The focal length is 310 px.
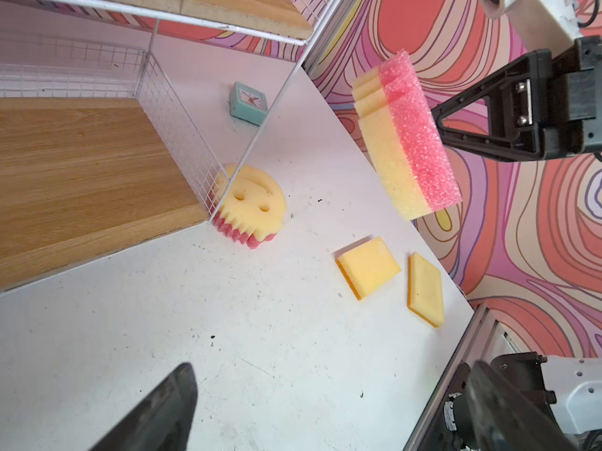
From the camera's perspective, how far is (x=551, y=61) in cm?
18.4

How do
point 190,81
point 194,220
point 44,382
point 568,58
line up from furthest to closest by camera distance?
1. point 190,81
2. point 194,220
3. point 44,382
4. point 568,58

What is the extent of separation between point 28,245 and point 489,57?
0.734 m

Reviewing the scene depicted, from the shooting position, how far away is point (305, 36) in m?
0.242

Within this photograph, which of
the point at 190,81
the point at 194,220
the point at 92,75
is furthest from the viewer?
the point at 190,81

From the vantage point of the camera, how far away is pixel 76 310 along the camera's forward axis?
29.9 cm

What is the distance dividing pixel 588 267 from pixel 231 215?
2.103 feet

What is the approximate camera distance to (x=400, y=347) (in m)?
0.478

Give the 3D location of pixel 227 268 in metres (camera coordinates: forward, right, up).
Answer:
(0.394, -0.086, -0.047)

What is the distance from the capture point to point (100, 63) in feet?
1.478

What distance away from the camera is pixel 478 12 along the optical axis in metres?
0.559

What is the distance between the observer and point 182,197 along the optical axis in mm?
395

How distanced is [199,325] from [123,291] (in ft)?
0.255

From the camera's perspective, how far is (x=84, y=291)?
0.309 meters

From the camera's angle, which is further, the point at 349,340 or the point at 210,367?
the point at 349,340

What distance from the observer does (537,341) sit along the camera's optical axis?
626 millimetres

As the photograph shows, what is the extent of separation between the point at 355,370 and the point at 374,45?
668 mm

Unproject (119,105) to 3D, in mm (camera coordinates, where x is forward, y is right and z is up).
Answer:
(418, -228, 145)

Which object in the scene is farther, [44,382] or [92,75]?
[92,75]

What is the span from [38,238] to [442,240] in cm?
70.2

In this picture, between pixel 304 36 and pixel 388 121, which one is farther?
pixel 304 36

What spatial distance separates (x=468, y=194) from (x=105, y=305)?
0.657 m

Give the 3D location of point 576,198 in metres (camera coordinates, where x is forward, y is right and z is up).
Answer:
(0.526, 0.508, 0.047)
